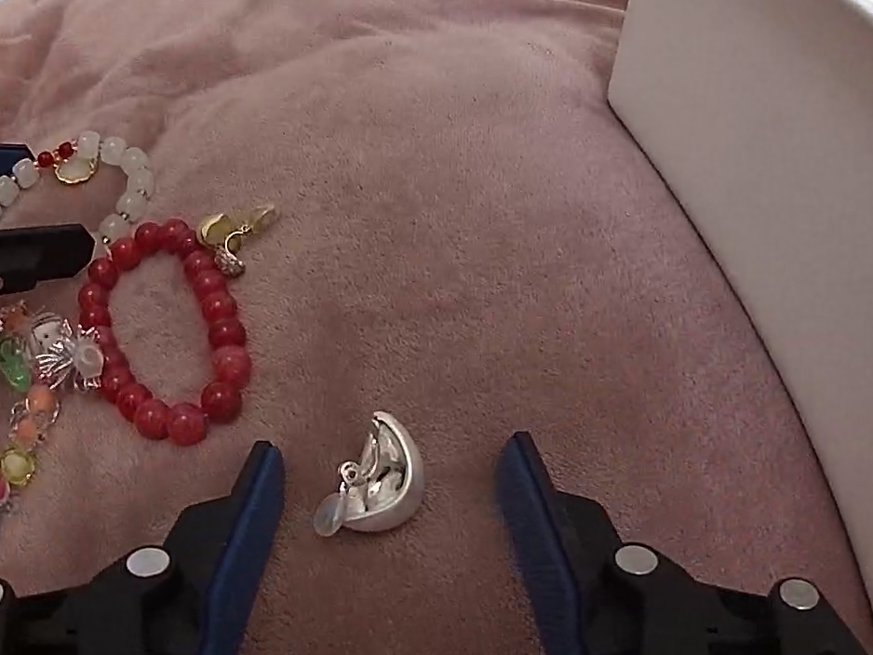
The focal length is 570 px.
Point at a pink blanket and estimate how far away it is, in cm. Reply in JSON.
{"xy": [441, 77], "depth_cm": 21.1}
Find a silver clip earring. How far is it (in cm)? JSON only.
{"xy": [381, 490], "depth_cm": 11.5}
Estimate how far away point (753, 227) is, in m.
0.140
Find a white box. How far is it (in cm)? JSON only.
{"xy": [859, 206], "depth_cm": 9.6}
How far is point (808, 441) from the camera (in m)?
0.121
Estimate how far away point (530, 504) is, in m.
0.095
